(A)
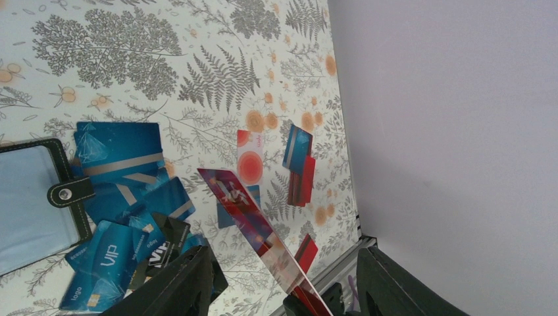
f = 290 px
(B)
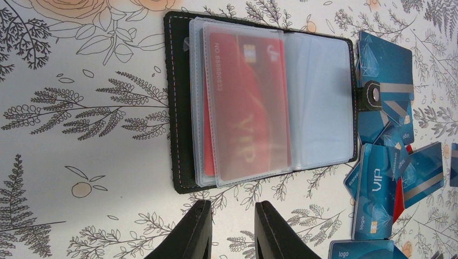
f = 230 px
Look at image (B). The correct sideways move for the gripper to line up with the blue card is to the right.
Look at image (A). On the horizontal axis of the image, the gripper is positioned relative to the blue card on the right.
